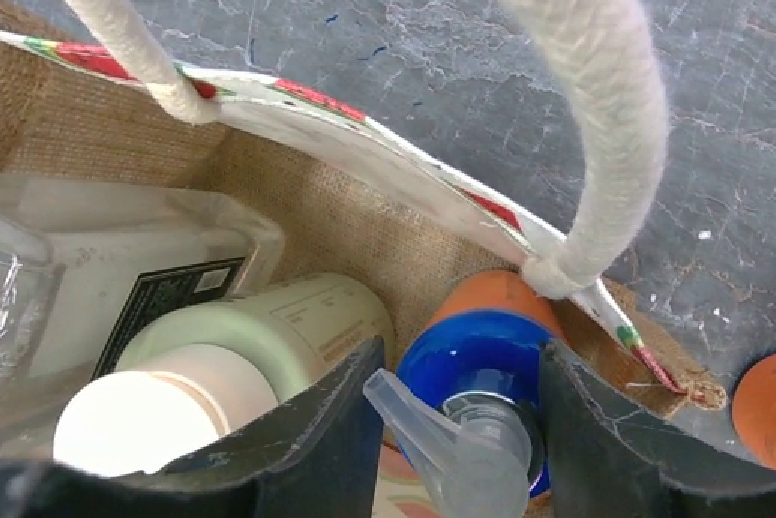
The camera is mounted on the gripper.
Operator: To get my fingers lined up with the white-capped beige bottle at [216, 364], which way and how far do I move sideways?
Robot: 6.7 cm to the left
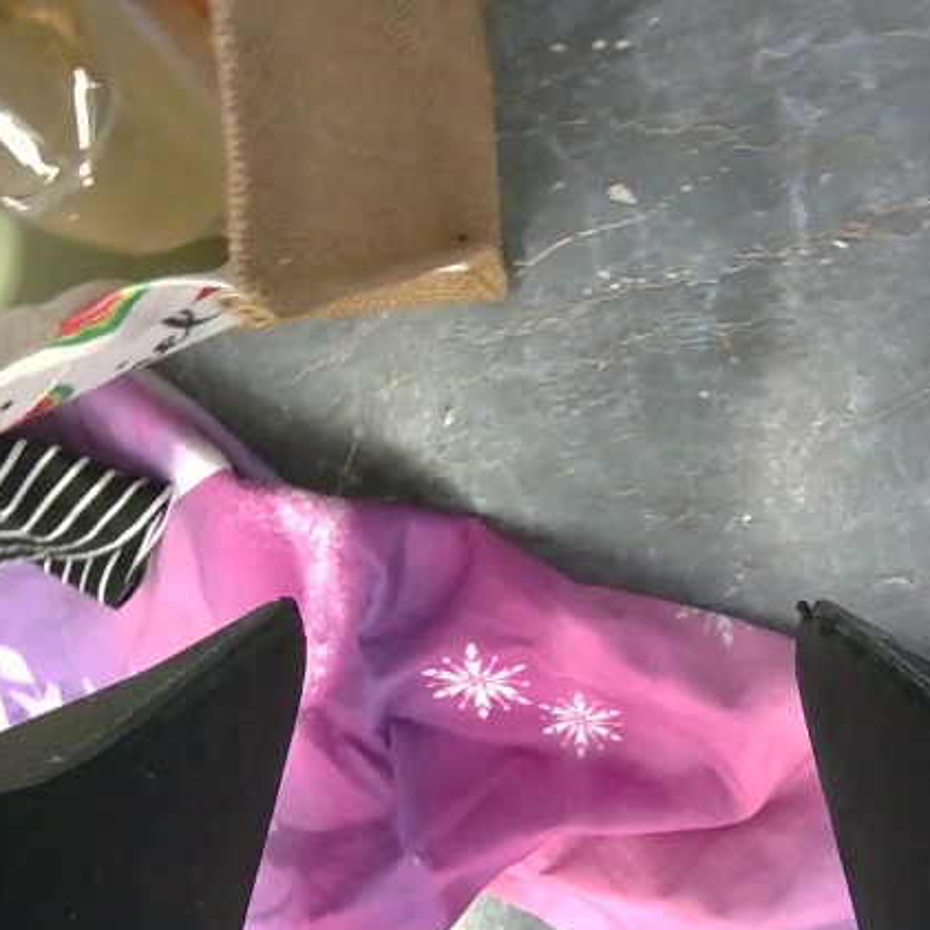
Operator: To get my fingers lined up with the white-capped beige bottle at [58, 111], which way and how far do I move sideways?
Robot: 9.1 cm to the left
